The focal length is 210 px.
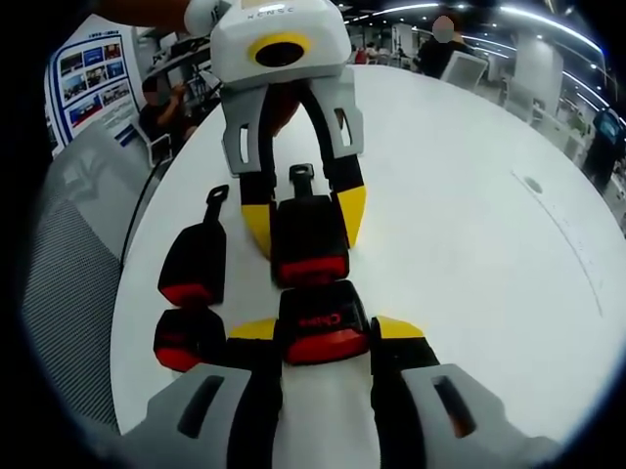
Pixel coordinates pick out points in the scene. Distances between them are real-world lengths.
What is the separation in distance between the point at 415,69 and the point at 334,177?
1.45m

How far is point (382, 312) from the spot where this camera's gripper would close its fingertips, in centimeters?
3.9

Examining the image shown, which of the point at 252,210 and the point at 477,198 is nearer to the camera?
the point at 252,210

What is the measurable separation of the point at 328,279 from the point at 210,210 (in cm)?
15.3

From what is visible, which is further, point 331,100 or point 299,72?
point 331,100

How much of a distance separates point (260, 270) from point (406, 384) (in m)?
0.13

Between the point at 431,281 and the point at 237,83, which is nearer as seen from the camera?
the point at 237,83

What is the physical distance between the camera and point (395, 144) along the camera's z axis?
27.3 centimetres

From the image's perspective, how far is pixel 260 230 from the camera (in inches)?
5.69

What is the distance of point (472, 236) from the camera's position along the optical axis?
15.5cm

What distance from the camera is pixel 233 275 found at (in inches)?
6.17

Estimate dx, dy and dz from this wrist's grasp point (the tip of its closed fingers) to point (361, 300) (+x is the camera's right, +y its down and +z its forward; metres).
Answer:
(0.025, -0.015, 0.009)

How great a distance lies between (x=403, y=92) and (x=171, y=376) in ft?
2.67

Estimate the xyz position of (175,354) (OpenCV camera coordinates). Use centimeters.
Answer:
(-8.9, 7.5, 8.8)

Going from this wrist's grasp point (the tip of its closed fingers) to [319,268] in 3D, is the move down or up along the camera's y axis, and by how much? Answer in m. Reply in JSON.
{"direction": "up", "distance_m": 0.039}

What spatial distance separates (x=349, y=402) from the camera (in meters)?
0.09

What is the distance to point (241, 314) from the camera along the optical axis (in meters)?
0.13

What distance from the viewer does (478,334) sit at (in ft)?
0.33

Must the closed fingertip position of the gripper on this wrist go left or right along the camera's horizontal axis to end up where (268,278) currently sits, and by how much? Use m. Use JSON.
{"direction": "left", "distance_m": 0.043}

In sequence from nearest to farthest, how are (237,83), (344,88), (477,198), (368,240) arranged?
(237,83)
(344,88)
(368,240)
(477,198)

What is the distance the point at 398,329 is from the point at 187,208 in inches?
10.21

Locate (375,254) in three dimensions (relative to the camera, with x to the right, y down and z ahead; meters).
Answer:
(0.043, 0.017, 0.157)

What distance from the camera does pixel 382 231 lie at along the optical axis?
171 mm

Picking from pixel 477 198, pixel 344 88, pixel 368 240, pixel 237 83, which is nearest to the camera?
pixel 237 83

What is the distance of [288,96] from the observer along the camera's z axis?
12.8 centimetres

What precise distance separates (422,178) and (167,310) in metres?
0.28

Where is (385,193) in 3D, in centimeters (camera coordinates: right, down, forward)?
(6.8, -3.9, 20.2)
